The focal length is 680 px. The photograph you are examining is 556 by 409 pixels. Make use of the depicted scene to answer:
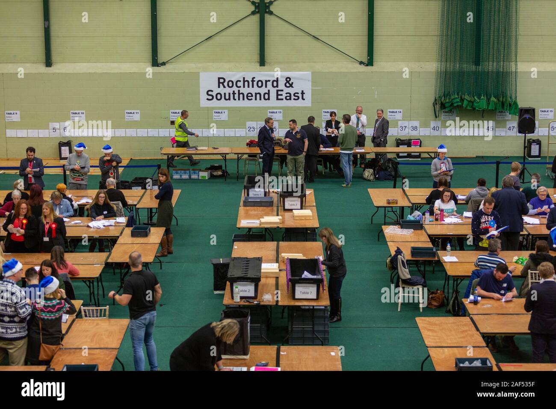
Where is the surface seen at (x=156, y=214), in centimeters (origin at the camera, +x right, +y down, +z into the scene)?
(-274, 24, 1538)

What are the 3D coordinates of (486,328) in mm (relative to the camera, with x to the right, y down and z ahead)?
(2439, 1450, 7961)

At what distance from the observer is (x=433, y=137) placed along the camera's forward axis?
71.1ft

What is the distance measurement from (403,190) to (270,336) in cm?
604

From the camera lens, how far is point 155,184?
15.8 m

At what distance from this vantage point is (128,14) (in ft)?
68.4

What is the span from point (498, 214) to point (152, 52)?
13.3m

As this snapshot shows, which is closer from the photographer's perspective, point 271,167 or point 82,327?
point 82,327

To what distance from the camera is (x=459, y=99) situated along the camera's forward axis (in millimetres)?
21078

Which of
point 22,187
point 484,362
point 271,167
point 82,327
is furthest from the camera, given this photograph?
point 271,167

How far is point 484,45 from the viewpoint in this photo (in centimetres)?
2088

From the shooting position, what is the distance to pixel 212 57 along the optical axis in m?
21.2

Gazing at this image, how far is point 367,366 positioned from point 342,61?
46.9 ft

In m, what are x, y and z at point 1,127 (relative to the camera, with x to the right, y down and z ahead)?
(-8.66, -2.41, 21.31)

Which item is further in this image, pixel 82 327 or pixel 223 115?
pixel 223 115

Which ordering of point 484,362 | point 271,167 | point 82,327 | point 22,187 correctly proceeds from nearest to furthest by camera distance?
point 484,362 < point 82,327 < point 22,187 < point 271,167

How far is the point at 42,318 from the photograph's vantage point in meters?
7.55

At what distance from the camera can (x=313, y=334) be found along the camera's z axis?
355 inches

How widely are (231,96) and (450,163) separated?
28.6 ft

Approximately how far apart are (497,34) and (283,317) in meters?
14.4

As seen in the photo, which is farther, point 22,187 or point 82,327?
point 22,187

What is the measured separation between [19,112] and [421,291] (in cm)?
1551

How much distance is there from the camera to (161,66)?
21047mm
